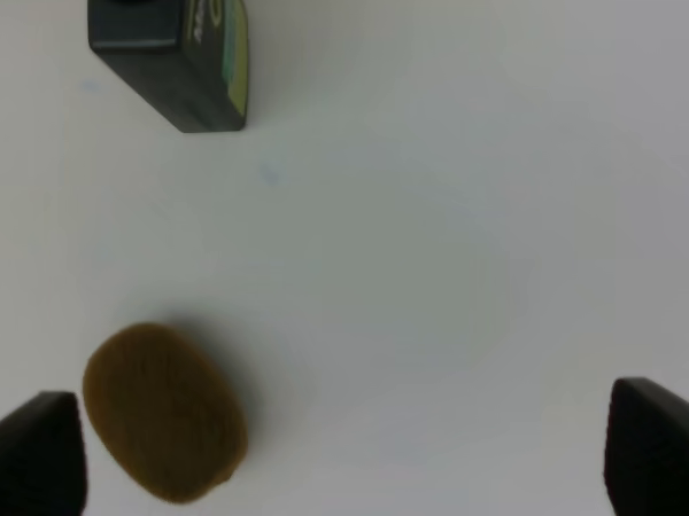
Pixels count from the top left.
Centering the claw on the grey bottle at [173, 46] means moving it 5.3 cm left and 4.7 cm up.
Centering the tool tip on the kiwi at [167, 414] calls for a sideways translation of 6.9 cm left.
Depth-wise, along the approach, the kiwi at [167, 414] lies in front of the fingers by 14.8 cm.
